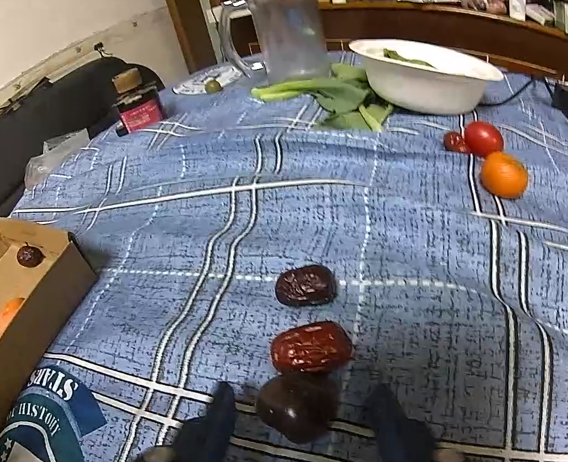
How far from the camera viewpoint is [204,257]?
0.630 feet

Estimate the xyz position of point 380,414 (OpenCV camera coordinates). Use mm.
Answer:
(29, 53, 87)

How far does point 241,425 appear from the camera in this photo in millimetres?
115

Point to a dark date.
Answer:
[298, 410]

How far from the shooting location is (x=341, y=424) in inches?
4.26

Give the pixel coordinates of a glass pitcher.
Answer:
(289, 31)

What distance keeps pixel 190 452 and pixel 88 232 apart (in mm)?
236

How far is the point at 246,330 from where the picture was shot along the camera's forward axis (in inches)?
5.88

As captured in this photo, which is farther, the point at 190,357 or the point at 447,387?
the point at 190,357

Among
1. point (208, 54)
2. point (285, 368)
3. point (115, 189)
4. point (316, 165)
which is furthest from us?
point (208, 54)

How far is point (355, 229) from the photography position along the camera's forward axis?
184 mm

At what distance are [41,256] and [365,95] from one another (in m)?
0.326

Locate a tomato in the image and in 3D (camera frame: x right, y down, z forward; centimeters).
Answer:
(484,137), at (14.4, -7.6, 21.4)

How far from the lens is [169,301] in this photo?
0.173 meters

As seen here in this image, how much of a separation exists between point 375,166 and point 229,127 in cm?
17.1

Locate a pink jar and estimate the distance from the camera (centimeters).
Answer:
[137,111], 38.4 centimeters

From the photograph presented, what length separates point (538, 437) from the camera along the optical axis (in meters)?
0.083

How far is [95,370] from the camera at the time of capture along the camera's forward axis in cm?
14.7

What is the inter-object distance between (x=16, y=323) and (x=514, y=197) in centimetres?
31.2

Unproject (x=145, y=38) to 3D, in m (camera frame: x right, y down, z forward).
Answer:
(-0.635, -0.928, 1.303)

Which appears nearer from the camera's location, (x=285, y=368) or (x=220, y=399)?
(x=220, y=399)

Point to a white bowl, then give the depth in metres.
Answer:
(427, 78), 0.249 metres
